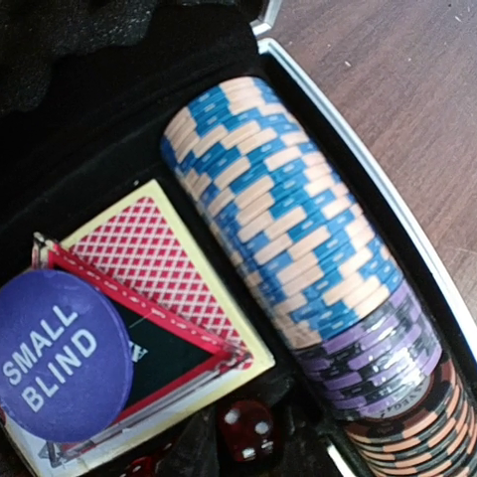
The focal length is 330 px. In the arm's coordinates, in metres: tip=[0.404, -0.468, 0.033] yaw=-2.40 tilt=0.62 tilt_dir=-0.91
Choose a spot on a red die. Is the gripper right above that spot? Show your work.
Red die: at (244, 421)
Going straight down, the gripper lands at: (250, 422)
Gap right in the picture ≈ -0.001 m
Gap up in the picture ≈ 0.001 m
Picture right, in the arm's axes = (cos(yaw), sin(yaw)) = (cos(-2.40), sin(-2.40)) = (-0.737, -0.675)
Picture up, in the arm's axes = (-sin(yaw), cos(yaw)) = (0.675, -0.737)
Move = gap right * picture right + gap up * picture up = -0.001 * (-0.737, -0.675) + 0.001 * (0.675, -0.737) = (0.001, 0.000) m
New position = tip + move = (0.404, -0.468) + (0.001, 0.000) = (0.405, -0.468) m
Distance to move = sqrt(0.001^2 + 0.000^2) = 0.001 m
Lined up (within 0.02 m)? 0.001 < 0.02, so yes
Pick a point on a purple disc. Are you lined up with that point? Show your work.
Purple disc: at (55, 338)
Going straight down, the gripper lands at: (250, 422)
Gap right in the picture ≈ -0.050 m
Gap up in the picture ≈ 0.025 m
Picture right, in the arm's axes = (cos(yaw), sin(yaw)) = (cos(-2.40), sin(-2.40)) = (-0.737, -0.675)
Picture up, in the arm's axes = (-sin(yaw), cos(yaw)) = (0.675, -0.737)
Move = gap right * picture right + gap up * picture up = -0.050 * (-0.737, -0.675) + 0.025 * (0.675, -0.737) = (0.054, 0.015) m
New position = tip + move = (0.404, -0.468) + (0.054, 0.015) = (0.458, -0.453) m
Distance to move = sqrt(0.054^2 + 0.015^2) = 0.056 m
Lined up (within 0.02 m)? 0.056 >= 0.02, so no
